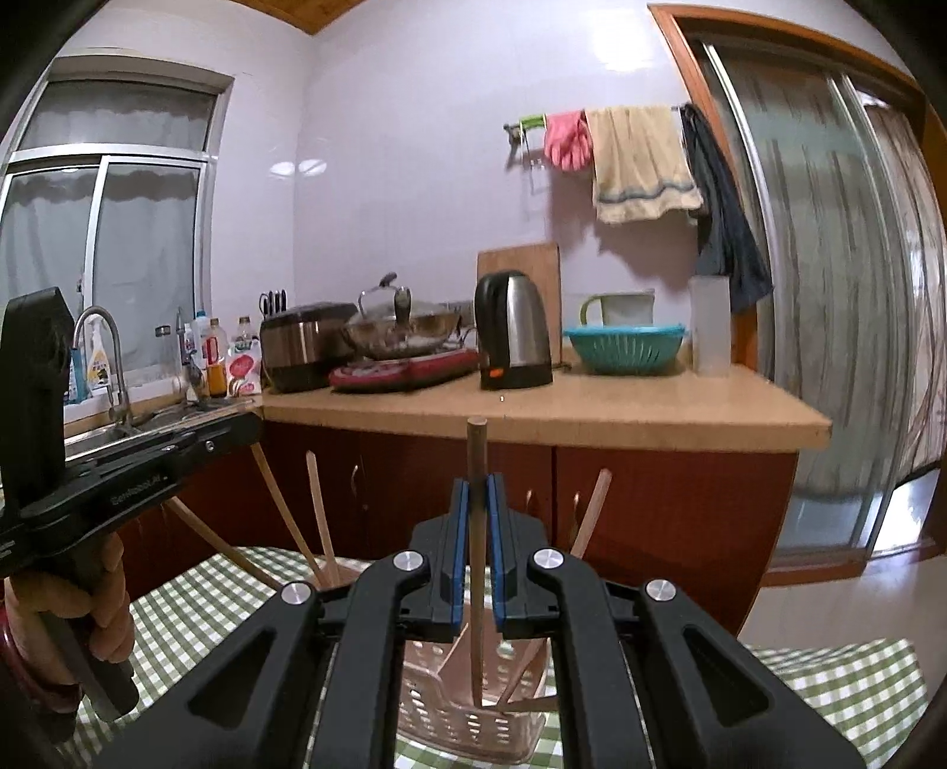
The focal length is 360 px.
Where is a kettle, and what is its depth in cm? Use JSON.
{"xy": [508, 303], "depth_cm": 66.1}
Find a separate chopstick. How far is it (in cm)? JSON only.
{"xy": [179, 508], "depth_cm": 14.1}
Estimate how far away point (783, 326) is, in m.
0.787
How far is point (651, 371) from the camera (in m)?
0.728
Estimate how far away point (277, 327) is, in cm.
89.3
